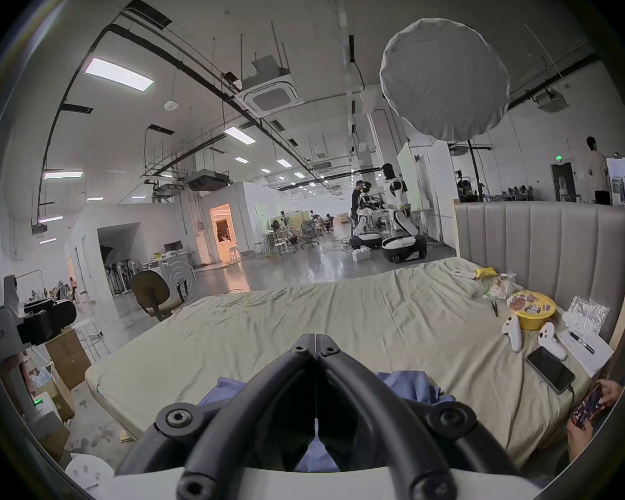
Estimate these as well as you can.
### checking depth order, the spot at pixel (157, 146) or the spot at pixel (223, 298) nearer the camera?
The spot at pixel (223, 298)

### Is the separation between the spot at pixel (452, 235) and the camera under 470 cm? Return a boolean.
True

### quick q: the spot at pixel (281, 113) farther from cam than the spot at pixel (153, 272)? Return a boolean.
True

